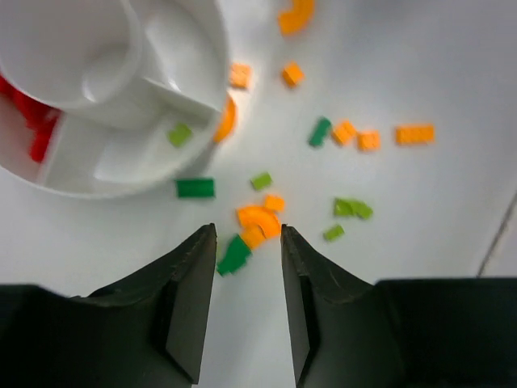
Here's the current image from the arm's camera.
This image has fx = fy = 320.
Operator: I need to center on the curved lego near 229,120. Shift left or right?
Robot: left
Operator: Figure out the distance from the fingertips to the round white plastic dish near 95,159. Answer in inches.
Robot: about 5.4 inches
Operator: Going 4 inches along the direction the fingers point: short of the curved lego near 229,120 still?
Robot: yes
